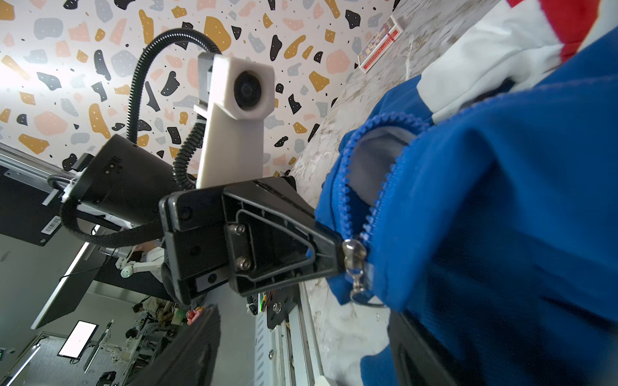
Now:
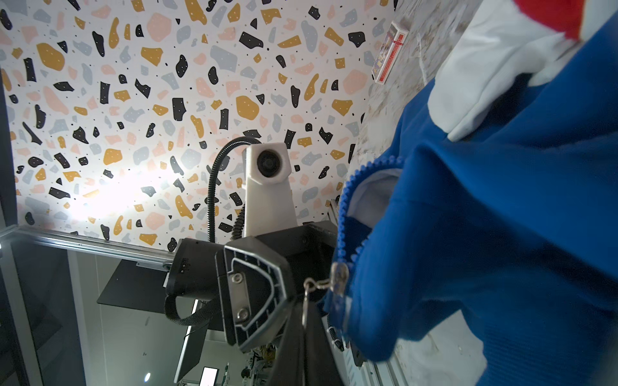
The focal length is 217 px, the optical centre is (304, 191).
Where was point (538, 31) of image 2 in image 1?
[544, 36]
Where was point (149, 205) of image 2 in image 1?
[46, 100]
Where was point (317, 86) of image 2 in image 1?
[301, 48]
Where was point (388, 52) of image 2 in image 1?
[379, 43]
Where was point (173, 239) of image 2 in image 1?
[73, 156]
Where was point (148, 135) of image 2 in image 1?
[67, 6]
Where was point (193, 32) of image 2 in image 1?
out of view
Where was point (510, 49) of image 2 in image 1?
[512, 50]
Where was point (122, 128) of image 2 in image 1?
out of view
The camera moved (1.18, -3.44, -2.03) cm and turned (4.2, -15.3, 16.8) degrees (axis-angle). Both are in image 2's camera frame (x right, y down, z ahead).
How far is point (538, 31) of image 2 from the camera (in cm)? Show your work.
Same point in image 1: (544, 36)
Lens distortion: small, but non-square pixels can throw off triangulation
Estimated depth ≈ 11.0 cm
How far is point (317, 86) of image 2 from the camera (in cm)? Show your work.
Same point in image 1: (301, 48)
Lens distortion: small, but non-square pixels can throw off triangulation
Estimated depth ≈ 56.9 cm
